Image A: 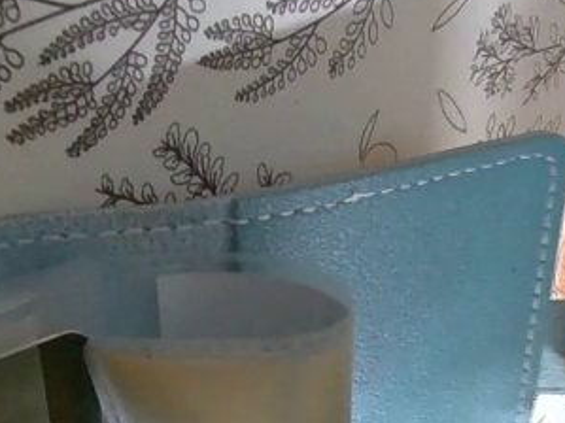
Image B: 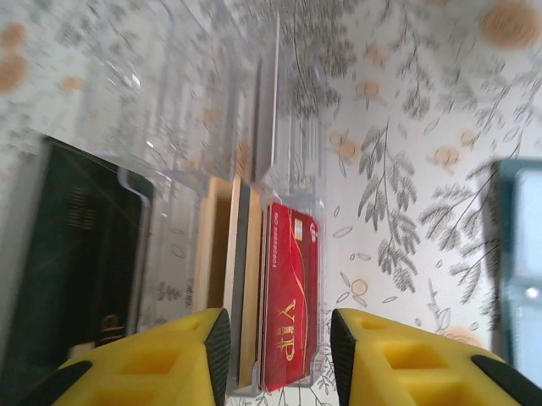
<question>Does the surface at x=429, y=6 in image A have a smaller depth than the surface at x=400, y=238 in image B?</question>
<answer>yes</answer>
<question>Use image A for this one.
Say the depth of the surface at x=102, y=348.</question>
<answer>about 76 mm</answer>
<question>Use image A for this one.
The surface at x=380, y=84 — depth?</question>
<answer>about 123 mm</answer>
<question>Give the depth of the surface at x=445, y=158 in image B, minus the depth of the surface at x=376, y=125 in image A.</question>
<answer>84 mm</answer>
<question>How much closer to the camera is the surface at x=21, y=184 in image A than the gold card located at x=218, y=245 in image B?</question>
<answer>66 mm</answer>
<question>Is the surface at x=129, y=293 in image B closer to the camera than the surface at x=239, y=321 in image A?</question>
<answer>no</answer>
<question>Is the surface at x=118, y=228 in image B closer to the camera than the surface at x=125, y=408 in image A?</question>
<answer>no</answer>
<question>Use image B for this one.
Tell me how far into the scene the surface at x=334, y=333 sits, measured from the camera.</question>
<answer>about 92 mm</answer>
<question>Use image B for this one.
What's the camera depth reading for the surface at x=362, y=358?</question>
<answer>about 65 mm</answer>
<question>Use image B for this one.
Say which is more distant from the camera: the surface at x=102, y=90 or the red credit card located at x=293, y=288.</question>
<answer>the surface at x=102, y=90</answer>
